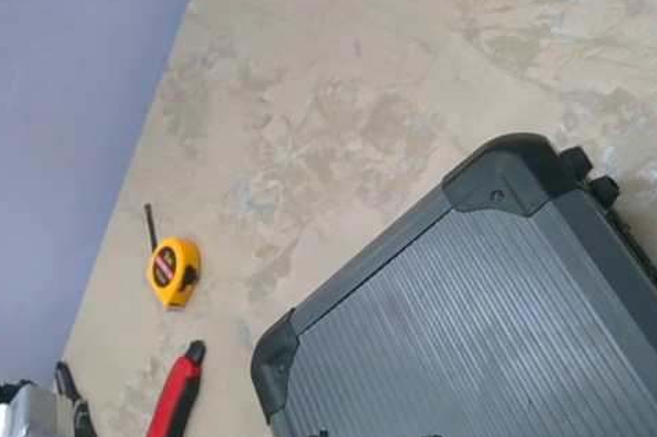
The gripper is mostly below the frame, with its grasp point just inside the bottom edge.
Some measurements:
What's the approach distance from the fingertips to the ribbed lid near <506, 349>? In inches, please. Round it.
4 in
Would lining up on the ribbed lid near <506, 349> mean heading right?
Yes
